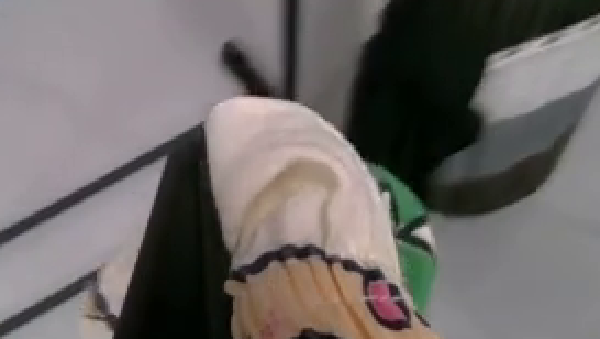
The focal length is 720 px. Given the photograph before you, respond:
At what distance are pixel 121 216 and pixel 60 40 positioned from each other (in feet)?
1.36

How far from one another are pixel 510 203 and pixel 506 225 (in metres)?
0.03

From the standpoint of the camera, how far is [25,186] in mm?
1139

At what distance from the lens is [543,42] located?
29.19 inches

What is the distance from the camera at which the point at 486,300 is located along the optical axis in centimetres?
107.7

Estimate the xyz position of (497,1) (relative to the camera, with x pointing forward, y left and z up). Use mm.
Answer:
(1215, -307, 269)

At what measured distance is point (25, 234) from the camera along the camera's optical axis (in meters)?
1.09

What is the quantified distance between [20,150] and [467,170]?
722 mm

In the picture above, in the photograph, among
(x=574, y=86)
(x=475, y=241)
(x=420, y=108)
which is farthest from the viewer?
(x=475, y=241)

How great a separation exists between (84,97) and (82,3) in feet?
0.79

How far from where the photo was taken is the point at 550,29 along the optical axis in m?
1.18

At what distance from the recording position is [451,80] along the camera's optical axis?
0.71m

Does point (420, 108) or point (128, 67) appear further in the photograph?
point (128, 67)

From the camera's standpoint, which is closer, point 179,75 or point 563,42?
point 563,42

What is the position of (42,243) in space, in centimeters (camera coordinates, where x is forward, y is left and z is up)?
(108.1, 40.8, -11.8)

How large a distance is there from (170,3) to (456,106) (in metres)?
0.81

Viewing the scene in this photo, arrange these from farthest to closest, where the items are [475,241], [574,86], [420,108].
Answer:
[475,241] → [574,86] → [420,108]

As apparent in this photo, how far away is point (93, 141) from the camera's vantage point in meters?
1.19

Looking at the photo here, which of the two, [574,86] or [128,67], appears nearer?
[574,86]

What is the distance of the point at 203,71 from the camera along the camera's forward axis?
50.51 inches

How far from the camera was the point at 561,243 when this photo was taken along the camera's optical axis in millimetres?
1130

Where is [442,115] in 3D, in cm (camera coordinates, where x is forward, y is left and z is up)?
(72.0, -13.2, 5.2)

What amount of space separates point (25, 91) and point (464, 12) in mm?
771
